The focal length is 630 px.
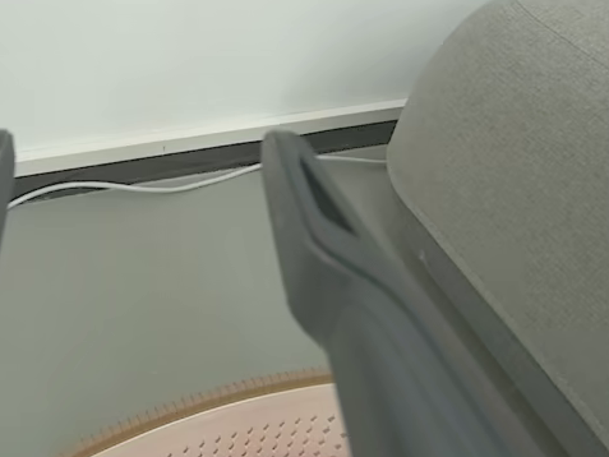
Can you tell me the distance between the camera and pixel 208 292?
0.62 metres

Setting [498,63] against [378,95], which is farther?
[378,95]

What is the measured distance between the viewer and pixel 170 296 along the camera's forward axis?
0.61 m

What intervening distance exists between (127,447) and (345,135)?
1.653 ft

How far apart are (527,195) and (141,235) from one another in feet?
1.14

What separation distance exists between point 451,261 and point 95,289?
0.32 meters

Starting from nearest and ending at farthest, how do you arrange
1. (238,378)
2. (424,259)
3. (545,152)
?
(545,152) → (238,378) → (424,259)

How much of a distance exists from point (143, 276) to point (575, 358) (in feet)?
1.14

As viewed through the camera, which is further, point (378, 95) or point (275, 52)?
point (378, 95)

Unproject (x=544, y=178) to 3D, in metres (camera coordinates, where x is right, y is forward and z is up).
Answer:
(0.164, 0.502, 0.039)

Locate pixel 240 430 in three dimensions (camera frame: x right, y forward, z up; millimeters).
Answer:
(-44, 440, -132)

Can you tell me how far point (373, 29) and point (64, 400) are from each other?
49.2 cm

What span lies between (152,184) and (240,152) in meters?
0.11

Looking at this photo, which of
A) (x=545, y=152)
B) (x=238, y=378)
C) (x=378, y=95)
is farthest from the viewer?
(x=378, y=95)

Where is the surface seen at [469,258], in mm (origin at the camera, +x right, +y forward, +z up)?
(129, 580, -22)

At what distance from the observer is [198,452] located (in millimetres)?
433

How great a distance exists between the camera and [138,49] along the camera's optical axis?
570 millimetres

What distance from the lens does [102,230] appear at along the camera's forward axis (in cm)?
63.1

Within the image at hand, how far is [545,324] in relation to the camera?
0.53 m

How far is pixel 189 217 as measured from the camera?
674mm

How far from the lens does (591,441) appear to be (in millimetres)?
525

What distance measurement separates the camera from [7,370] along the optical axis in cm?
50.8
